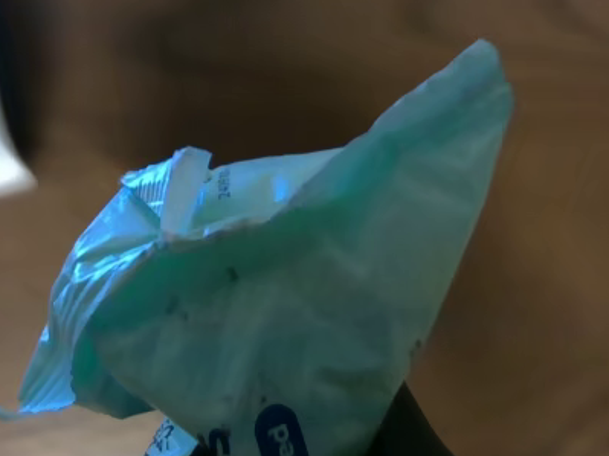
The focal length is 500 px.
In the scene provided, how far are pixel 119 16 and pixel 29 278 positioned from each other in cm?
11.8

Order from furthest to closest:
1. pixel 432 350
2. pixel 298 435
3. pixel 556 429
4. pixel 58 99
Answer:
pixel 556 429 → pixel 432 350 → pixel 58 99 → pixel 298 435

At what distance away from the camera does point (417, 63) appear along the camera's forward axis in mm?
255

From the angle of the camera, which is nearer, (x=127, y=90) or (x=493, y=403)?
(x=127, y=90)

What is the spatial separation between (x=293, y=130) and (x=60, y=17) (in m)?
0.111

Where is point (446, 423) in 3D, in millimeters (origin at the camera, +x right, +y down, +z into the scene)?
(72, 99, 255)

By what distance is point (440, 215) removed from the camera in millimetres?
77

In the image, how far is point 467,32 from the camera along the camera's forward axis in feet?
0.868

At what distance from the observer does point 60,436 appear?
0.202 m

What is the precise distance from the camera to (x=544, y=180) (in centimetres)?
27.7

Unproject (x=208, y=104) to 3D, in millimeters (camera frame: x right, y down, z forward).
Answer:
(-44, -56, 222)

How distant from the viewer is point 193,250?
7.3cm

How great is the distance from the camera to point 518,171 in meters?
0.272

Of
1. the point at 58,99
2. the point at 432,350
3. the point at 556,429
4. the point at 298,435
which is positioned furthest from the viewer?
the point at 556,429

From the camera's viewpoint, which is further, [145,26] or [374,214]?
[145,26]

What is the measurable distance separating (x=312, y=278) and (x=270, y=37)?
18.8 cm

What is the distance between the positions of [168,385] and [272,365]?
0.048 feet

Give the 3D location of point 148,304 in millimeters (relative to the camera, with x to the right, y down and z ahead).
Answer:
(-23, 11, 72)

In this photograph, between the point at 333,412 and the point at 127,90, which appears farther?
the point at 127,90

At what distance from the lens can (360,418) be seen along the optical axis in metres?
0.067

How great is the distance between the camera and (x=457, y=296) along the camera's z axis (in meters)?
0.259

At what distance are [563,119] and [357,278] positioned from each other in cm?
26.3

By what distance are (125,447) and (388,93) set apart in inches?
7.97
